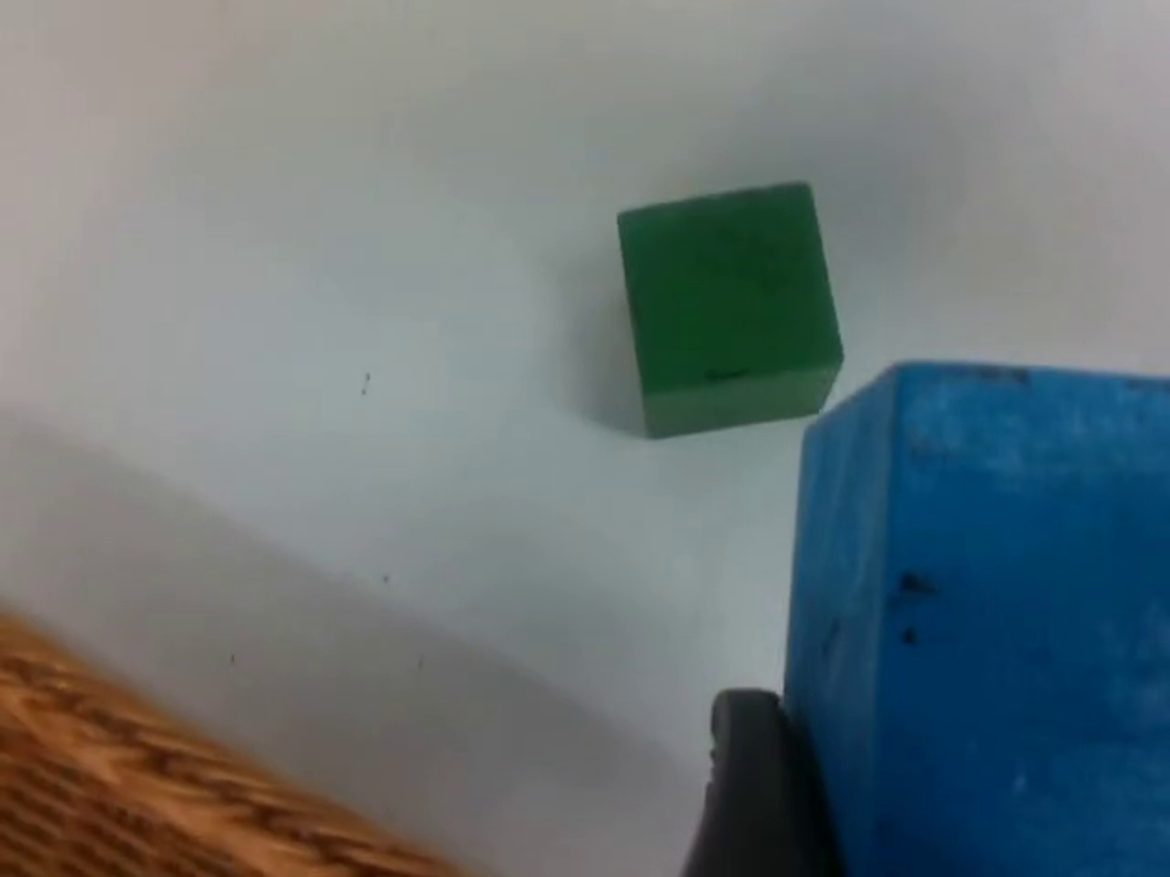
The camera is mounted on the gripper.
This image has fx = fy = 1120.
point-to-point distance the green cube located at (732, 307)–the blue cube located at (988, 603):
19.5 centimetres
grip width for the green cube located at (732, 307):
4.9 centimetres
